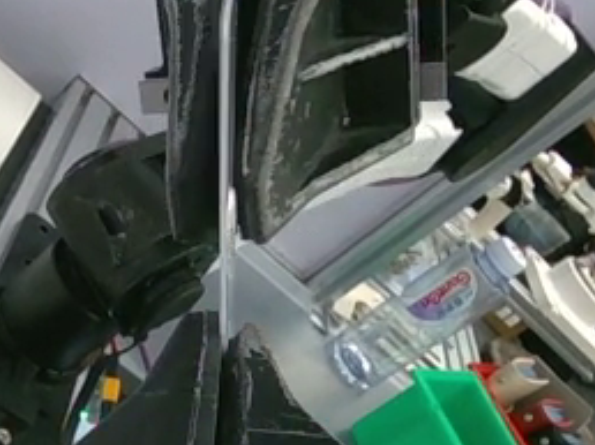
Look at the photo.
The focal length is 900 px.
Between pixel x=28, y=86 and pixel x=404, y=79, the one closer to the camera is pixel x=404, y=79.
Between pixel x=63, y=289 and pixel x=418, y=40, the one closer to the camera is pixel x=418, y=40.
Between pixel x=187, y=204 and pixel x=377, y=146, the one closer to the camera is pixel x=187, y=204.
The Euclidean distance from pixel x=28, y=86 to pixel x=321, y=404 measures 35.0cm.
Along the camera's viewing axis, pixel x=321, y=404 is 74.8cm out.
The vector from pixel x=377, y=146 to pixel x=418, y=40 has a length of 3.0cm.
